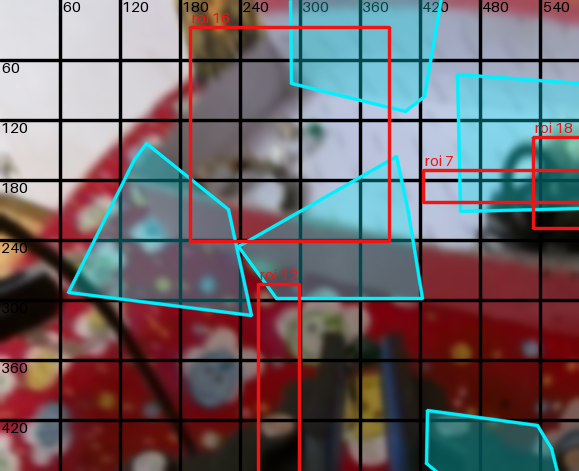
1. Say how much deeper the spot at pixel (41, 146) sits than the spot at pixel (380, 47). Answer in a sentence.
It's 637 mm deeper.
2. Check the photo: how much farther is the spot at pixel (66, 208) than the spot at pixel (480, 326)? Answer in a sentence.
That's about 168 mm.
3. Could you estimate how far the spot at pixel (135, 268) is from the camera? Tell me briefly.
254 mm or so.
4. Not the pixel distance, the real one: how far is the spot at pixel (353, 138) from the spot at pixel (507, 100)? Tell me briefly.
About 113 mm, straight-line.
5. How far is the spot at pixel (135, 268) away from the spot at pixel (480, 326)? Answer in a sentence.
They're about 202 mm apart.
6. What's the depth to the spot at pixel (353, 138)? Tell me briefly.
Close to 274 mm.
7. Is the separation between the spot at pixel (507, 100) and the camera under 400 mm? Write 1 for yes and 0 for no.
1
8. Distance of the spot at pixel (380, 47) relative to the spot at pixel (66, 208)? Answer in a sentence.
They're about 288 mm apart.
